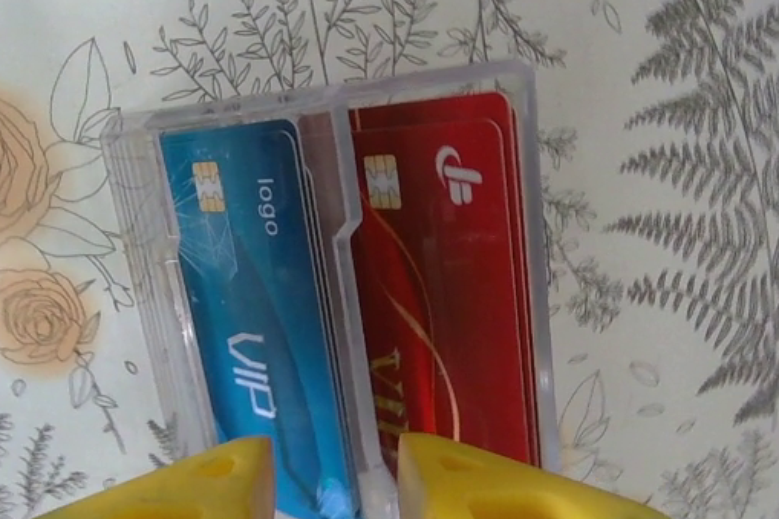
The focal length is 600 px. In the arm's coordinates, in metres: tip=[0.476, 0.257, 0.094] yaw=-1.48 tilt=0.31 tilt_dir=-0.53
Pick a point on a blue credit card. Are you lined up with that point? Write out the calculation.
Blue credit card: pixel (242, 282)
Spot straight below the gripper: (313, 395)
Offset right in the picture ≈ -0.012 m
Offset up in the picture ≈ 0.020 m
Picture right, in the arm's axes = (cos(yaw), sin(yaw)) = (cos(-1.48), sin(-1.48)) = (0.091, -0.996)
Picture up, in the arm's axes = (-sin(yaw), cos(yaw)) = (0.996, 0.091)
Move = offset right * picture right + offset up * picture up = -0.012 * (0.091, -0.996) + 0.020 * (0.996, 0.091) = (0.019, 0.014) m
Goal = tip + move = (0.476, 0.257) + (0.019, 0.014) = (0.495, 0.271) m
Distance to move = sqrt(0.019^2 + 0.014^2) = 0.024 m
Lined up (within 0.02 m)? 0.024 >= 0.02, so no
